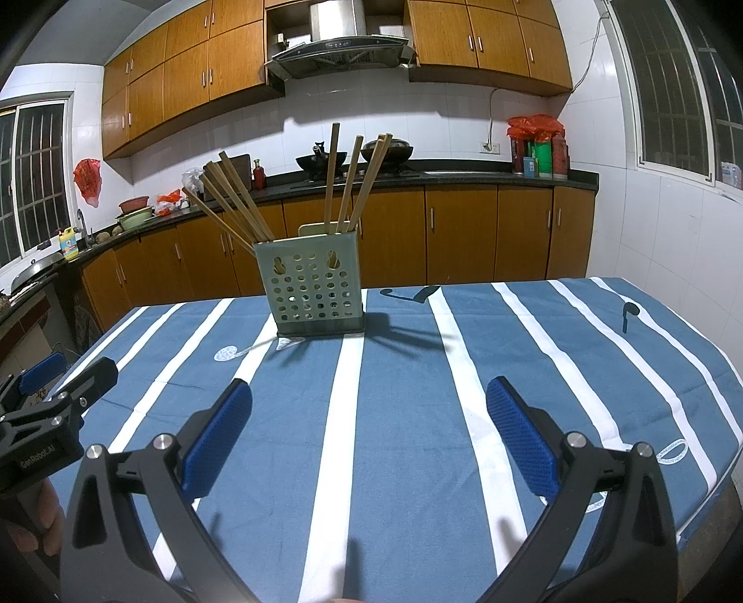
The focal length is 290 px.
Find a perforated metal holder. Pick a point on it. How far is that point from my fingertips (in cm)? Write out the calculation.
Where the fingertips would meet: at (372, 381), depth ≈ 12.9 cm
Perforated metal holder: at (310, 279), depth ≈ 35.6 cm
Ahead = object depth − fingertip depth = 35.6 − 12.9 = 22.7 cm
Right of the fingertips ≈ -7.6 cm
Down from the fingertips ≈ -6.6 cm
Total distance = √(ahead² + right² + down²) = √(22.7² + (-7.6)² + (-6.6)²) = 24.8 cm
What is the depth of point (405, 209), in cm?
142.9
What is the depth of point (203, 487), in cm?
5.8
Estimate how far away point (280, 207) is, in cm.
141.9
